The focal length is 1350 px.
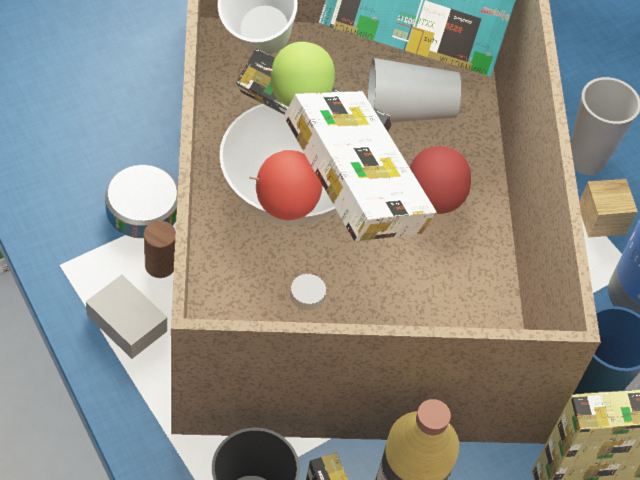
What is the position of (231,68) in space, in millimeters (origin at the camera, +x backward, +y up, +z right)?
(-1698, 215, -111)

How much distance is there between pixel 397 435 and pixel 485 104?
577mm

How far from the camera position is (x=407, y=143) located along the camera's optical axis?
165.7 centimetres

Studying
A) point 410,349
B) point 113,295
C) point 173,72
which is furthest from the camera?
point 173,72

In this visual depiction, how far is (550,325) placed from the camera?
4.618 ft

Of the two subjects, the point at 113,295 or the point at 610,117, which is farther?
the point at 610,117

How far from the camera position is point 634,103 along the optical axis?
62.67 inches

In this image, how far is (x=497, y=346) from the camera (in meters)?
1.271

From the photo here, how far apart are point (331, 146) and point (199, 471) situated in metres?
0.364

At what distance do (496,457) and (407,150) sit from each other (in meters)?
0.410

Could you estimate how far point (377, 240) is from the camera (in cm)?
157.3

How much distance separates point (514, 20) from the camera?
1.630m

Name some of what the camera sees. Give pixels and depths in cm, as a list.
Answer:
- cup (597,132): 158.3 cm

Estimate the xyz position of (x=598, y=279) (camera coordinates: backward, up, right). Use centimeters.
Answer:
(-157.4, -4.6, 32.4)

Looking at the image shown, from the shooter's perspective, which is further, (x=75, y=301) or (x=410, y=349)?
(x=75, y=301)

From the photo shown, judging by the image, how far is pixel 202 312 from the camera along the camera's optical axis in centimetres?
149.7

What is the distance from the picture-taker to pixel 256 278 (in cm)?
152.8

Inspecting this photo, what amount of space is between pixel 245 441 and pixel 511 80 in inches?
22.63
